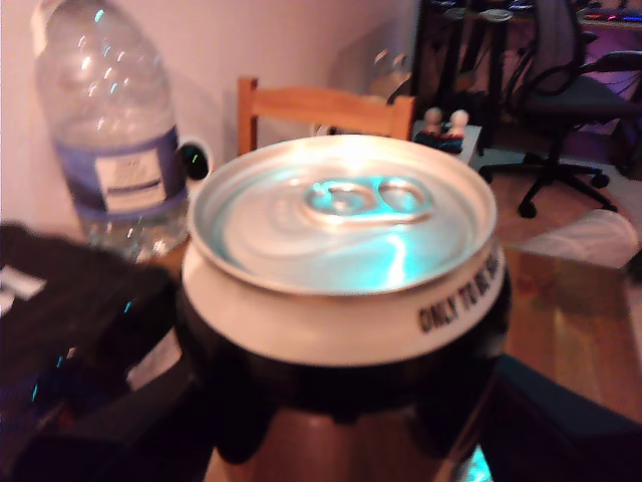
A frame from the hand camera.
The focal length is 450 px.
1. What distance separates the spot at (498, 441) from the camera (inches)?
4.1 inches
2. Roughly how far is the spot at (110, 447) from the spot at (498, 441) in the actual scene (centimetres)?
8.1 centimetres
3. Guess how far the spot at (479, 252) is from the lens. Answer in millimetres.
76 millimetres
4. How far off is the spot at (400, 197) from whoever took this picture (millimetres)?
87 millimetres
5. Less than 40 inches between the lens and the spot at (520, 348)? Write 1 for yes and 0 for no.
1
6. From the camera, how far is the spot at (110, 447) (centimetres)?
7.4 centimetres
